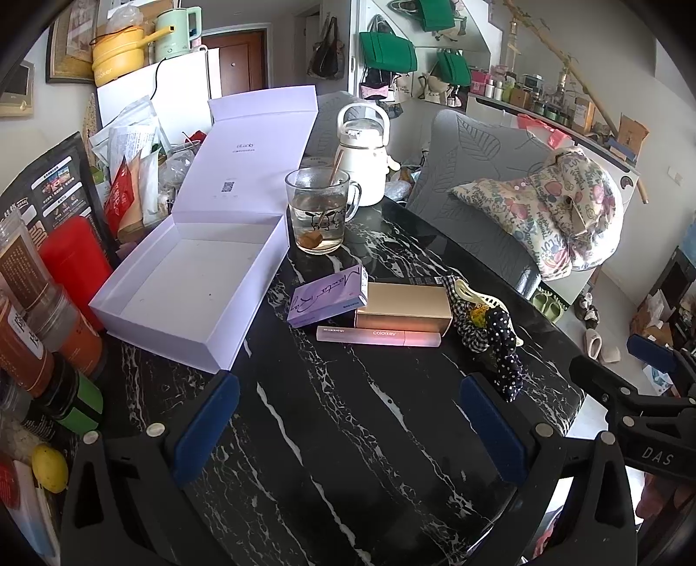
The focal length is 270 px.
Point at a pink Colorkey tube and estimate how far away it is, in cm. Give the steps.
Position in the image: (379, 335)
Endpoints: (316, 333), (440, 340)
Apparent size = √((440 − 316)² + (340 − 333)²) = 124 px
Real size ≈ 13.3 cm
Distance = focal length × real size ÷ apparent size = 270 × 13.3 ÷ 124 = 29.0 cm
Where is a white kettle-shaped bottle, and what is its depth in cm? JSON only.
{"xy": [363, 161], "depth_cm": 42.1}
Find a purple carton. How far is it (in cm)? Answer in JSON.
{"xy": [328, 296], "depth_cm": 27.4}
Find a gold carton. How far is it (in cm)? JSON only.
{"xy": [402, 311], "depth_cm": 26.6}
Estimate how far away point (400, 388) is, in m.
0.24
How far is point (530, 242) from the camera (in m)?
0.39
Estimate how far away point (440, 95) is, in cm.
186.8
